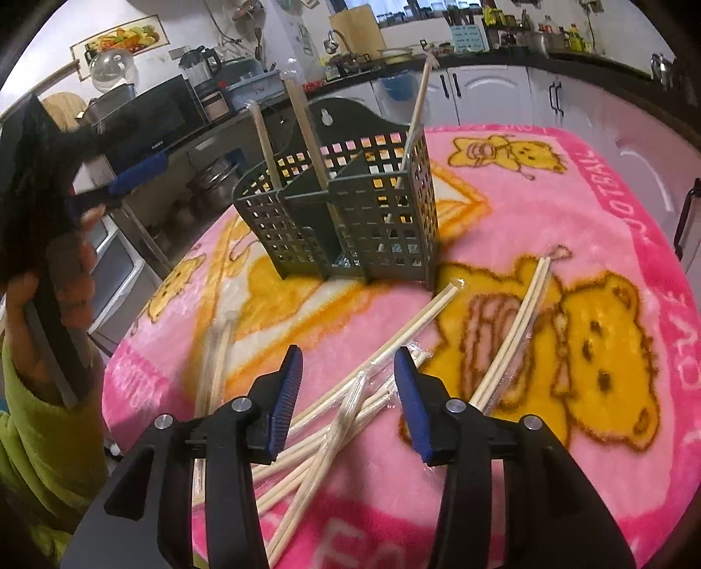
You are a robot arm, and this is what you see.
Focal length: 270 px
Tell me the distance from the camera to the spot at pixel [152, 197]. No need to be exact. 0.98 m
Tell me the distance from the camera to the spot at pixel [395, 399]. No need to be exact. 0.17 m
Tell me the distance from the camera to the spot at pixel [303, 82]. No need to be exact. 1.40 m
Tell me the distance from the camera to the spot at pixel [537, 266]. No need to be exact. 0.19 m
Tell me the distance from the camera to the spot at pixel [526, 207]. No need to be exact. 0.25 m
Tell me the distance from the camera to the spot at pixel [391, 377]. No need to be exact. 0.18 m
